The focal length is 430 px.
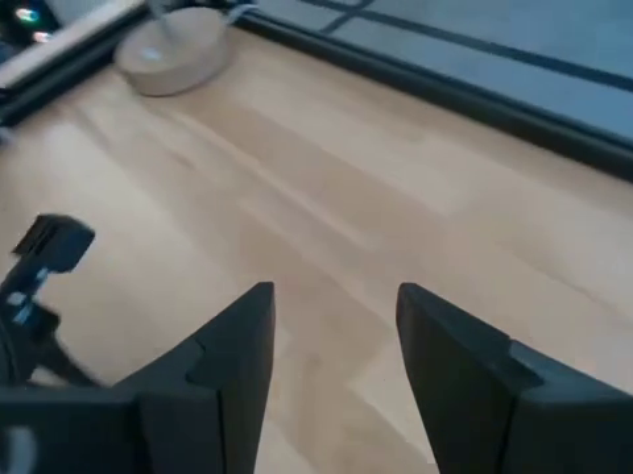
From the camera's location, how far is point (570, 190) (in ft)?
1.04

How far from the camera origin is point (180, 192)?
1.298 feet

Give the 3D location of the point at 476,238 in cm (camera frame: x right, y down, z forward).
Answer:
(11.4, 0.1, 30.7)

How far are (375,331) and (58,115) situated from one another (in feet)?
1.61

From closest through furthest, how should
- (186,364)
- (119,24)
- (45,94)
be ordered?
(186,364) → (45,94) → (119,24)

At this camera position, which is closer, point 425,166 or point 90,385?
point 90,385

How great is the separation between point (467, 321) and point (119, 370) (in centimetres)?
28.6

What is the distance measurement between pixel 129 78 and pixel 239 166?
8.65 inches

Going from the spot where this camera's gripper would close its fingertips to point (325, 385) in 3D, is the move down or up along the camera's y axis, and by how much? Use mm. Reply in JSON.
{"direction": "down", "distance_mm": 75}

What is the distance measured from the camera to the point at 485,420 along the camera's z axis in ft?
0.22

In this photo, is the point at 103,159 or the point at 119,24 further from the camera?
the point at 119,24

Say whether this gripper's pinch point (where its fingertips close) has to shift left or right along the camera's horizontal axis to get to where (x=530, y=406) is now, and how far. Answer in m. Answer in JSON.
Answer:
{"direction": "right", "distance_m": 0.022}

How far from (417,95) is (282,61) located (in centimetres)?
17.5

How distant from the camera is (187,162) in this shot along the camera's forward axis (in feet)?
1.38

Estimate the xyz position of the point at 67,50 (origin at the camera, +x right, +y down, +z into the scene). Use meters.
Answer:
(-0.351, -0.264, 0.583)

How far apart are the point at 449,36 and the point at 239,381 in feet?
6.82

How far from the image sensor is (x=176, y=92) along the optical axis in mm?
495

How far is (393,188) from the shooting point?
348 mm

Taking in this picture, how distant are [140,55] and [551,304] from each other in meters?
0.50

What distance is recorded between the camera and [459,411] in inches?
2.97

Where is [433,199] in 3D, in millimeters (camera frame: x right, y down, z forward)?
(91, -29, 335)

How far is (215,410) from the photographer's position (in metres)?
0.05

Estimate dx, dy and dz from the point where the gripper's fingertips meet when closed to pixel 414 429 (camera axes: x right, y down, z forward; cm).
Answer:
(4.9, 9.1, 13.3)

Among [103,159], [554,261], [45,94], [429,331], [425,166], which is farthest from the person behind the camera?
[45,94]

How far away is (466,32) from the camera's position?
1.84 m

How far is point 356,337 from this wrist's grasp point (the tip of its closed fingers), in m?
0.18

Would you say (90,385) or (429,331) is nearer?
(429,331)
